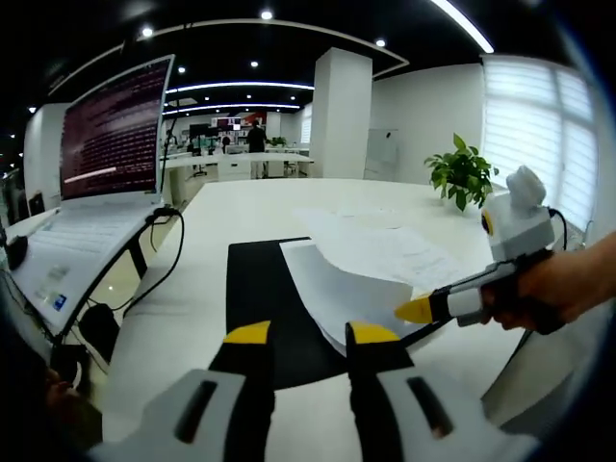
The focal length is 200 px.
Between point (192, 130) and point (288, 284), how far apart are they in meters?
6.013

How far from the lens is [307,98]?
5875 mm

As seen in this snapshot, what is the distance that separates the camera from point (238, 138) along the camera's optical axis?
14.510 ft

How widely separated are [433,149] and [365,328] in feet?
10.303

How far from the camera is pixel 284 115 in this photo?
20.859ft

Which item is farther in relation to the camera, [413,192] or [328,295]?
[413,192]

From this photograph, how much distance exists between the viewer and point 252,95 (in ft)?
18.009

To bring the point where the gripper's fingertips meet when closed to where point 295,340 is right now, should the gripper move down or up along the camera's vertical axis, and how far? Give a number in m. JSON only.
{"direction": "down", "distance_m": 0.073}

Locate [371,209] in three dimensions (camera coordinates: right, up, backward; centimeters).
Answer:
(21.6, 7.6, -69.6)

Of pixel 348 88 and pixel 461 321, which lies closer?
pixel 461 321

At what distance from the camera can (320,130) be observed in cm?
277.4

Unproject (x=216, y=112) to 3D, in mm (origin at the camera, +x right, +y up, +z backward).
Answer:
(-3319, 4182, -5683)

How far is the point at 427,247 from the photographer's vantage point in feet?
1.408

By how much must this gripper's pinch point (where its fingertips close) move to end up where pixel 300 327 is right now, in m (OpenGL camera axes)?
(-0.016, -0.065, -0.121)

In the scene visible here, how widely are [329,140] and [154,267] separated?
9.280ft

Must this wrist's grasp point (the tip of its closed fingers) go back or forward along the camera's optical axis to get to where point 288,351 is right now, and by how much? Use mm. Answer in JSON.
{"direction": "forward", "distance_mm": 87}

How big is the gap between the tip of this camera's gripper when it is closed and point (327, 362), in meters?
0.118

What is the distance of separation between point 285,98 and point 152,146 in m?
7.246

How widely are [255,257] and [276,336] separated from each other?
0.187 m

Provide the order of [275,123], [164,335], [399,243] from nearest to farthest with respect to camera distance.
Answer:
1. [164,335]
2. [399,243]
3. [275,123]

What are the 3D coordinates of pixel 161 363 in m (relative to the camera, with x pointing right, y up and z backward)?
(-0.174, -0.155, -0.148)

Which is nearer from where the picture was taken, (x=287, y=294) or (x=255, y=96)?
(x=287, y=294)

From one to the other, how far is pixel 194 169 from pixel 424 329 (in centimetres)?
635.4

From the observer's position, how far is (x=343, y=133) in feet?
8.944

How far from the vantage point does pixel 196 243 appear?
16.00 inches

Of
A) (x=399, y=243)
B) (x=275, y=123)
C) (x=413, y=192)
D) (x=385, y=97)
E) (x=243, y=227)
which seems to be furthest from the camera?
(x=275, y=123)

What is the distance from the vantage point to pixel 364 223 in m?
0.568
